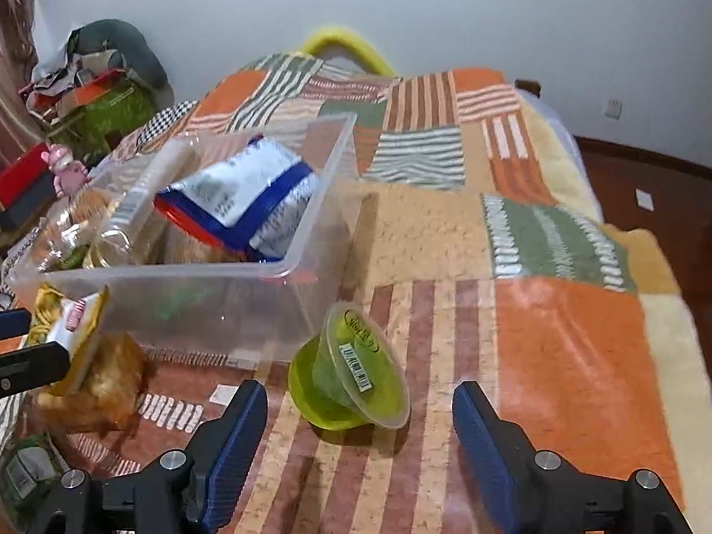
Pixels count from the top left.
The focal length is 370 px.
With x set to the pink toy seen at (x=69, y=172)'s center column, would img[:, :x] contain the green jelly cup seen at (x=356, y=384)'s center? no
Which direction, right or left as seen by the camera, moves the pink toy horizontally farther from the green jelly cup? left
